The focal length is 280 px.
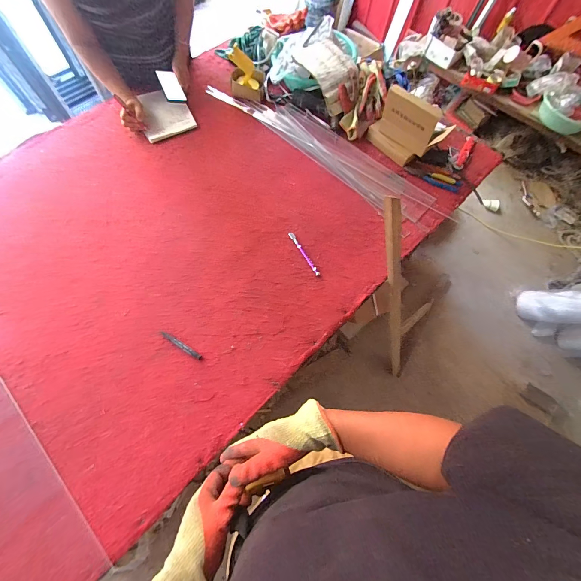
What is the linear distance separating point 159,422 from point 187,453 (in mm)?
99

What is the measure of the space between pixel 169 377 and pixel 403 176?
964 mm

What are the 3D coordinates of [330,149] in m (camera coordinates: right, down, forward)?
(0.143, -0.502, 0.999)

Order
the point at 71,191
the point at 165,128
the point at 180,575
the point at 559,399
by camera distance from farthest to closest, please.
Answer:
the point at 559,399 > the point at 165,128 > the point at 71,191 > the point at 180,575

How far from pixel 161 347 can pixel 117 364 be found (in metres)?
0.114

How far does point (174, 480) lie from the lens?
63.2 cm

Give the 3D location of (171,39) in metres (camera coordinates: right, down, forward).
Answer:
(-0.452, -0.955, 1.068)

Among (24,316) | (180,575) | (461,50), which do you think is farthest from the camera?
(461,50)

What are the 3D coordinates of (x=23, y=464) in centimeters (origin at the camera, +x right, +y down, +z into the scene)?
(-58.4, 38.2, 61.4)

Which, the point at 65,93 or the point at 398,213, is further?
the point at 65,93

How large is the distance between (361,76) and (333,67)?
10.8cm

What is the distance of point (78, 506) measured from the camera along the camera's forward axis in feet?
1.939

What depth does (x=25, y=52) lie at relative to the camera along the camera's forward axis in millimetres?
1783

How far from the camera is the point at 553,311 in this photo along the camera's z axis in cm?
155.9

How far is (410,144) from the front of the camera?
941 millimetres

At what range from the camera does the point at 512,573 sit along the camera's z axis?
17.6 cm

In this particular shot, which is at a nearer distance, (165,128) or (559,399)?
(165,128)

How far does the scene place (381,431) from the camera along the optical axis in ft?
1.445

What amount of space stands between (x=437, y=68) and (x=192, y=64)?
6.396ft

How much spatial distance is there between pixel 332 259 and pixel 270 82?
2.552 ft

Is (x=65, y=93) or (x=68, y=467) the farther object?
(x=65, y=93)

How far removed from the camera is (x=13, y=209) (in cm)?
88.8

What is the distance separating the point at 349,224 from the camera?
865 mm
